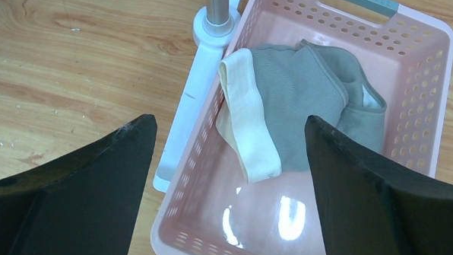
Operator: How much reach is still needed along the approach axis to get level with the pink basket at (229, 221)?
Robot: 2.4 cm
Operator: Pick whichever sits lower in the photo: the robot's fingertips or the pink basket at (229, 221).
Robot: the pink basket at (229, 221)
